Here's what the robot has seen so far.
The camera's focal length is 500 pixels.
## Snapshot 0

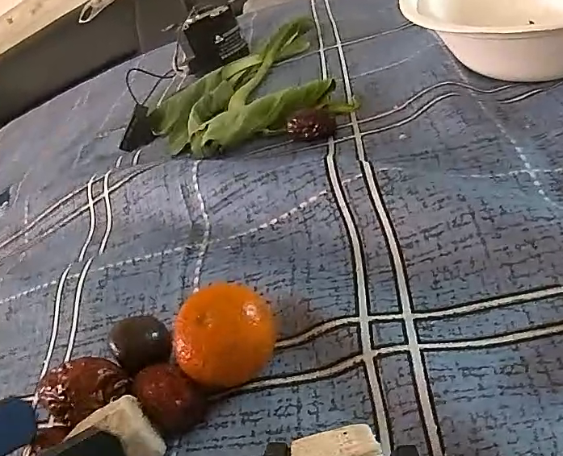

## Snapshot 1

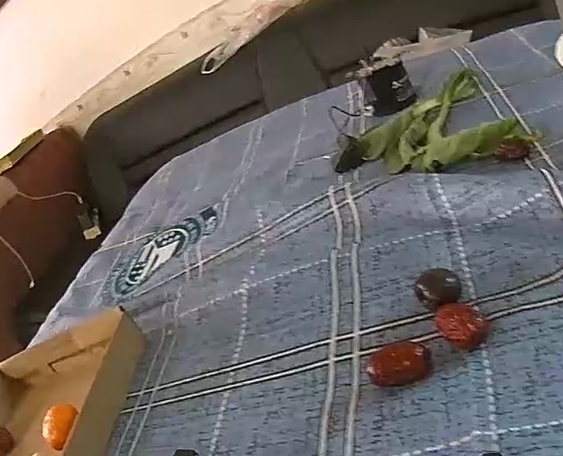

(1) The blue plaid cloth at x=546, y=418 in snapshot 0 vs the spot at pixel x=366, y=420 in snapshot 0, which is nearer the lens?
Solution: The blue plaid cloth at x=546, y=418 in snapshot 0.
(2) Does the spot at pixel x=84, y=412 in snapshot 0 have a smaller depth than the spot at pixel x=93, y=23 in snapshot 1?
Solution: Yes.
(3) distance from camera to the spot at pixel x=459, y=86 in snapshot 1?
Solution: 471mm.
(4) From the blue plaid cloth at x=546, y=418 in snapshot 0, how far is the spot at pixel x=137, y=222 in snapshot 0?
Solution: 223mm.
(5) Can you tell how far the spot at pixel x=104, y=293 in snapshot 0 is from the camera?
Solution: 229mm.
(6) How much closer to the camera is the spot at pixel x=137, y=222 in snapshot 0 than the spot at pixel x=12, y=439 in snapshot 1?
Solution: 97mm.
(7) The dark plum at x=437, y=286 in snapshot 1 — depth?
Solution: 248mm.
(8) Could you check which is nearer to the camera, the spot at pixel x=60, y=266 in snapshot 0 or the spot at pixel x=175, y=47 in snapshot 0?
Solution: The spot at pixel x=60, y=266 in snapshot 0.
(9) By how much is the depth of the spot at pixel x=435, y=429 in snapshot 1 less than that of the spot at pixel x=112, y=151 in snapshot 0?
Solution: 188mm.
